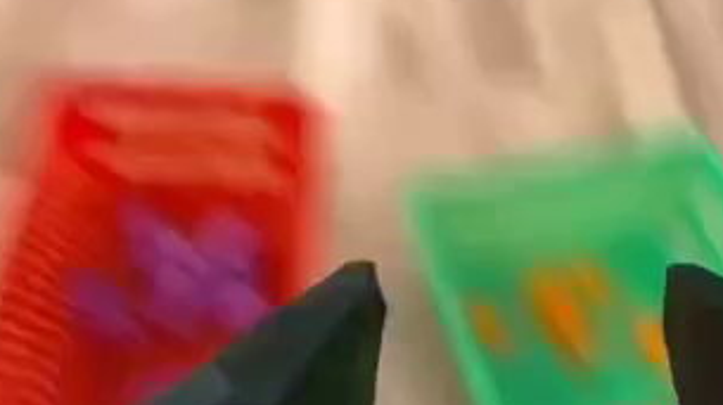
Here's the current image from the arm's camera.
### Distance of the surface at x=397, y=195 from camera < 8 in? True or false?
false

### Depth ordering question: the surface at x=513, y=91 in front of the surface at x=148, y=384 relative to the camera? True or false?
false

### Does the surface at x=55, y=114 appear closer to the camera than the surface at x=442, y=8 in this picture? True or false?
true

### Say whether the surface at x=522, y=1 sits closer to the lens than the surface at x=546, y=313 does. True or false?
false

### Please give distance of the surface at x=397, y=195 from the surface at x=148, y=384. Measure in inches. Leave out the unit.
5.6

